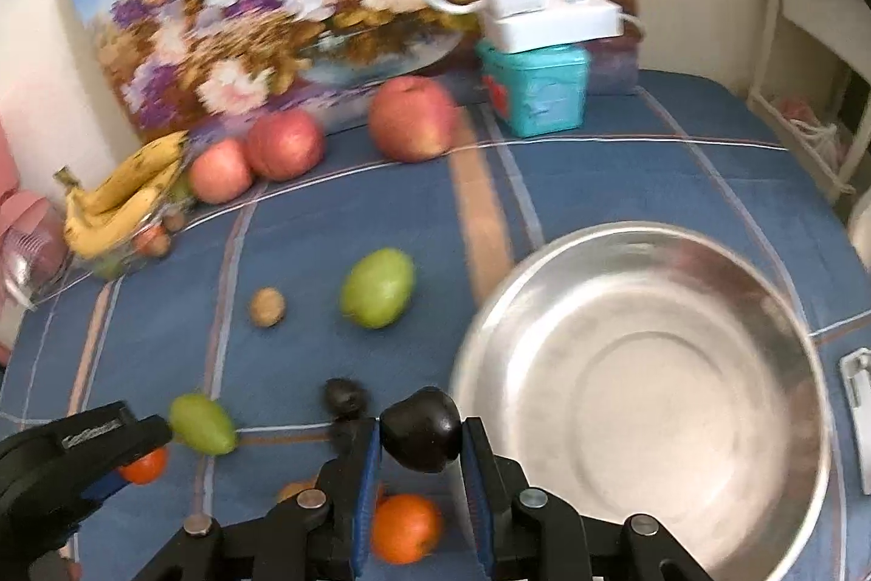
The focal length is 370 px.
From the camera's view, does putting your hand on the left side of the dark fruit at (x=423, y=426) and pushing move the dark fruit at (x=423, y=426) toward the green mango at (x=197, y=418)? no
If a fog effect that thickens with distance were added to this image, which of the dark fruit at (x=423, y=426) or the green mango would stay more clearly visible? the dark fruit
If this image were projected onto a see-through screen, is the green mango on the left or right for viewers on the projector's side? left
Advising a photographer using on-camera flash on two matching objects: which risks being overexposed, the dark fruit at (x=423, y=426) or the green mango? the dark fruit
